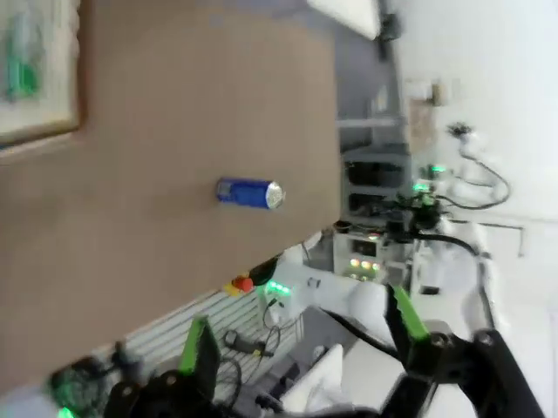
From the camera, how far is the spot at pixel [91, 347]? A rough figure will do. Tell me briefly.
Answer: From the viewpoint of this photo, the spot at pixel [91, 347] is 15 in away.
